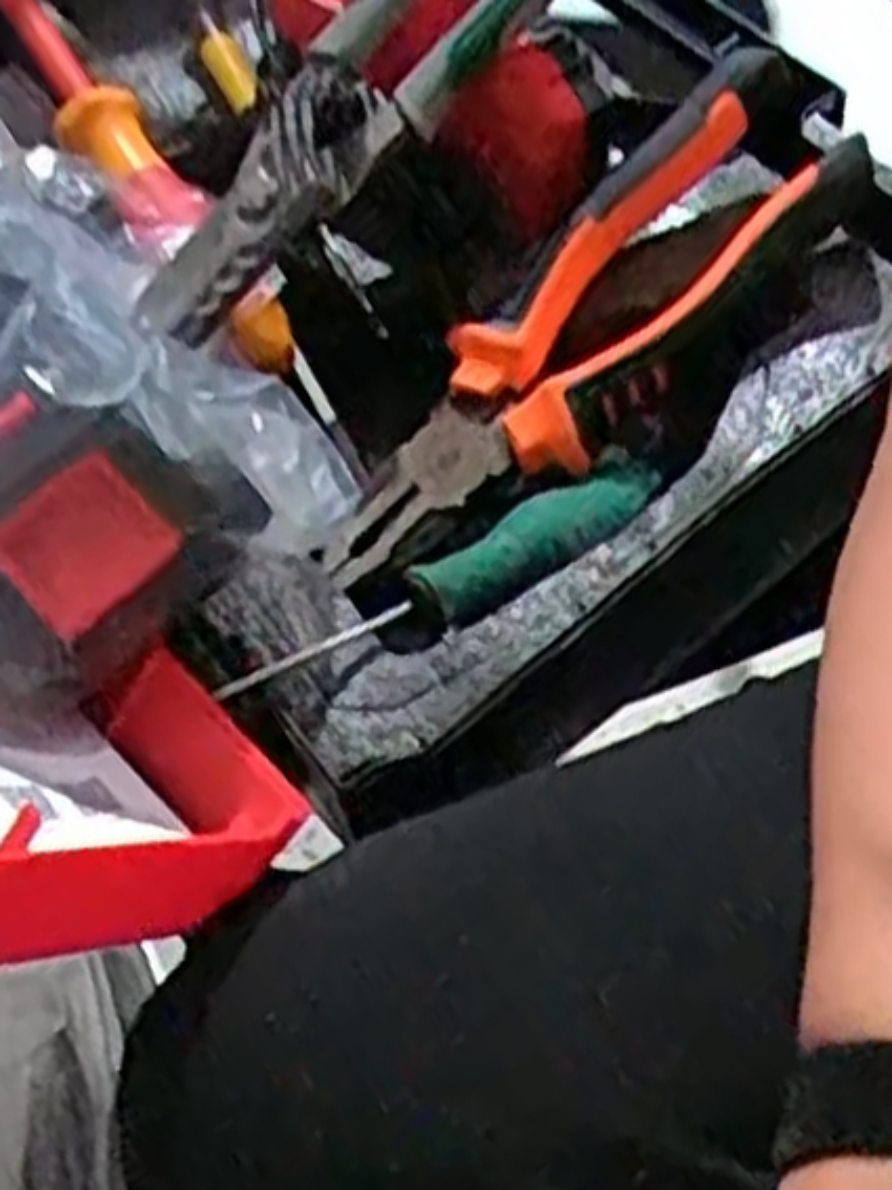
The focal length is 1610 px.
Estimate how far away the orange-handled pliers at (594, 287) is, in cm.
45.3
